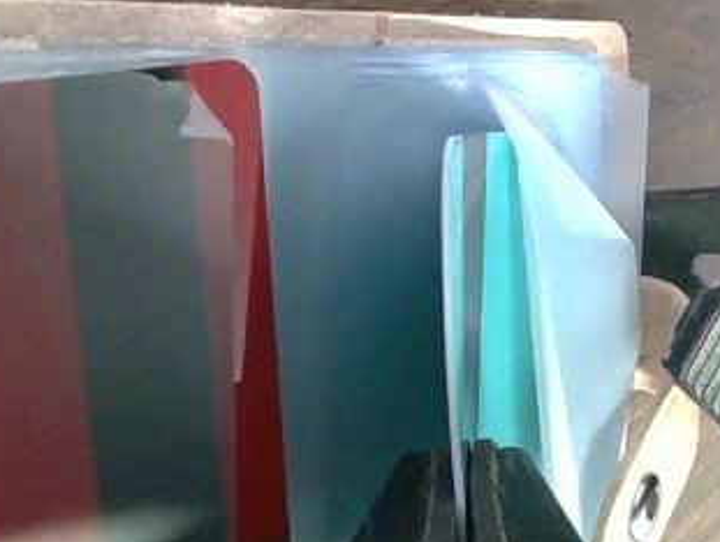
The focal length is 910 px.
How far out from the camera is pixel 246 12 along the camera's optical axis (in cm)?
8.9

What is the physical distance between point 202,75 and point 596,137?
0.240 ft

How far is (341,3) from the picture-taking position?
0.321ft

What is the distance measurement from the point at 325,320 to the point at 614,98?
7.0 centimetres

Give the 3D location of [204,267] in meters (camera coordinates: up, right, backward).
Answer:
(0.000, -0.014, -0.083)

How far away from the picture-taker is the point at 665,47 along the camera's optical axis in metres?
0.159

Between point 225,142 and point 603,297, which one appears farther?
point 603,297

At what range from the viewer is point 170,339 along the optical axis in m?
0.082

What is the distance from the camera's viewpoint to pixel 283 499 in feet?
0.306

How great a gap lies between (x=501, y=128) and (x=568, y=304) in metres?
0.024

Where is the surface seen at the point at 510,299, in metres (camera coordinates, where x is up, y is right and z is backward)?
(-0.003, 0.017, -0.104)

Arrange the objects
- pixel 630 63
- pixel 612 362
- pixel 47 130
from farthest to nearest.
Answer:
pixel 630 63, pixel 612 362, pixel 47 130

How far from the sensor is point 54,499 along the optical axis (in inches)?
3.01

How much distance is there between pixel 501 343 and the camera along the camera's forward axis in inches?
4.05

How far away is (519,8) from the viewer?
0.123 m

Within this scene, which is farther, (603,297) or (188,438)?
(603,297)

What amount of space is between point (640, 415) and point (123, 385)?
2.94 inches

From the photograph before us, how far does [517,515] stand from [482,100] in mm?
54

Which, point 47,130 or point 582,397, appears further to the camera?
point 582,397

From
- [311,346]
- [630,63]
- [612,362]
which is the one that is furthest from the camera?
[630,63]

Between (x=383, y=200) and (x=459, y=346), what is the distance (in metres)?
0.018

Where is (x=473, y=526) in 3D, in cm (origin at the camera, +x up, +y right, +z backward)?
(-2.2, 1.0, -8.1)

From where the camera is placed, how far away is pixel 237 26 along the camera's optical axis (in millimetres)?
88
